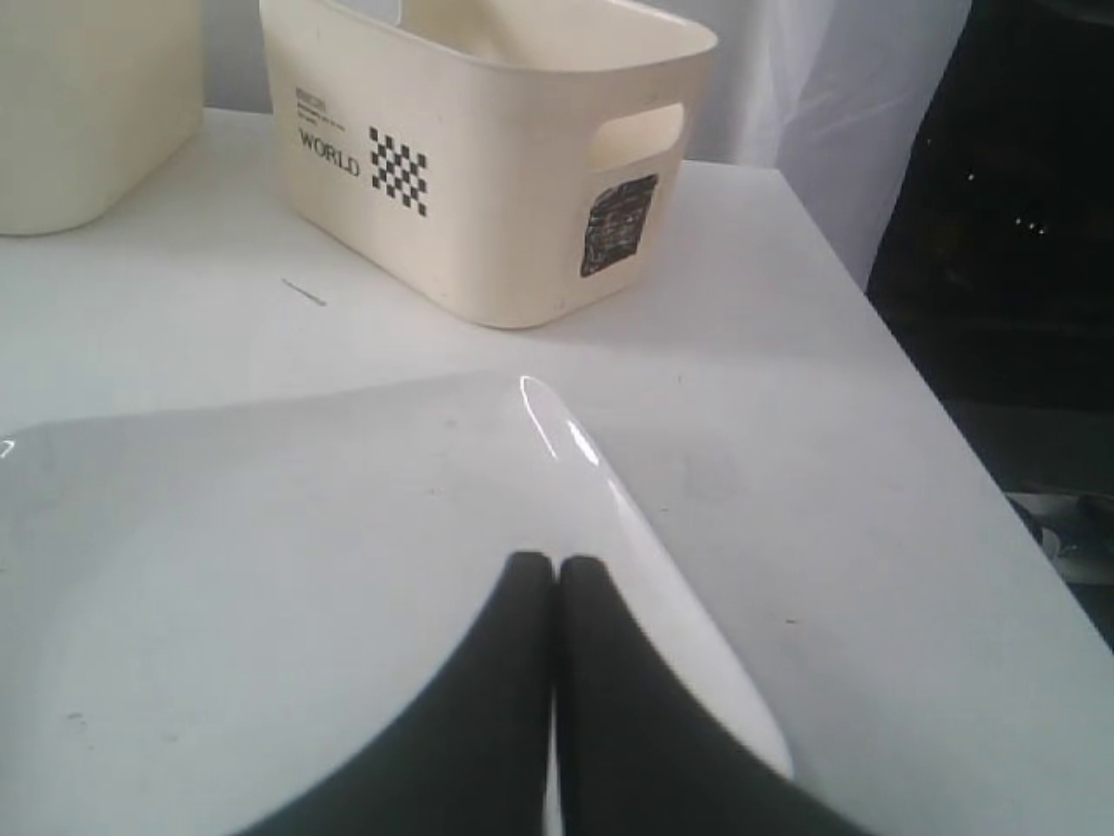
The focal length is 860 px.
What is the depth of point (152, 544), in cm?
32.4
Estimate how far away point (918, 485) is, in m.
0.41
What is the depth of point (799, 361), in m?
0.49
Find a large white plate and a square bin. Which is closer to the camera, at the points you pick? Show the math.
Large white plate: at (261, 558), depth ≈ 32.4 cm
Square bin: at (488, 148), depth ≈ 39.3 cm
Depths: 32.4 < 39.3
Closer: large white plate
